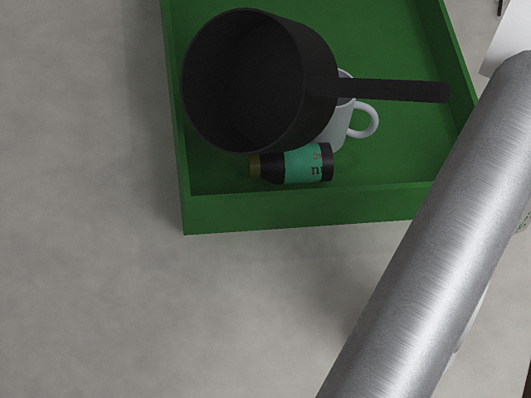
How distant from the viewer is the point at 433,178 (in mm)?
1175

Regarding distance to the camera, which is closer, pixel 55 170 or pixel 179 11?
pixel 55 170

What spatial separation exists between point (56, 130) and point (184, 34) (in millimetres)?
246

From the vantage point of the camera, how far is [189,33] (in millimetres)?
1280

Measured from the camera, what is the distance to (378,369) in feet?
1.890

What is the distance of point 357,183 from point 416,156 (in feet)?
0.322

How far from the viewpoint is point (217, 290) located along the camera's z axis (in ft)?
3.458

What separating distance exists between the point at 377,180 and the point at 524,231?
201 mm

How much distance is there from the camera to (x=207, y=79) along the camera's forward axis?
110.5 cm

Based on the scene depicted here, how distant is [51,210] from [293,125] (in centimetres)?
32.9

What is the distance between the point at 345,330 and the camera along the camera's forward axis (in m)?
1.041

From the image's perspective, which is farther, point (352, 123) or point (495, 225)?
point (352, 123)

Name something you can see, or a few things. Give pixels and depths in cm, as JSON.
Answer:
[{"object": "bottle", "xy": [294, 165], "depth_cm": 110.9}]

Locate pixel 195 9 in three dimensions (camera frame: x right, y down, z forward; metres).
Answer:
(-0.104, -0.282, 1.308)

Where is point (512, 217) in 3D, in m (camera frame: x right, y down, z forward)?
(0.177, 0.013, 0.630)

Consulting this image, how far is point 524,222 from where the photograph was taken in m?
1.120

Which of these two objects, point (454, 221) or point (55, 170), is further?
point (55, 170)

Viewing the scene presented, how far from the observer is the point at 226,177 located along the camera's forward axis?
1.144 m
